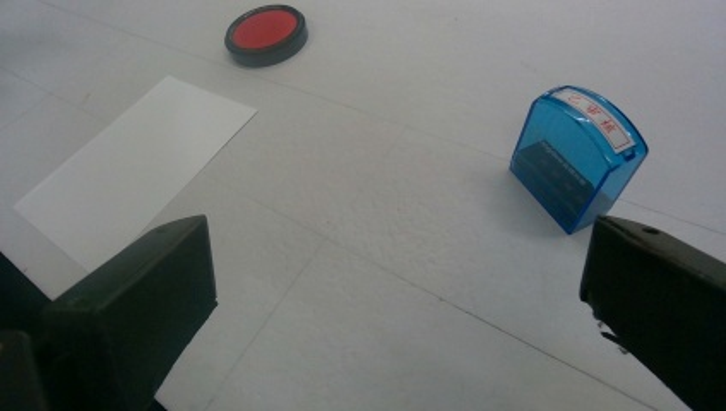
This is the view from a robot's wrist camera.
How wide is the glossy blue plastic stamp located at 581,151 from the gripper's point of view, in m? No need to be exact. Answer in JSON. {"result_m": 0.05}
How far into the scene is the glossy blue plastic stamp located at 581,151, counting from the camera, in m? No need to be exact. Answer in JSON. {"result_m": 0.15}
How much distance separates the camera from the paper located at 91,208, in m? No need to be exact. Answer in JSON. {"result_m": 0.24}
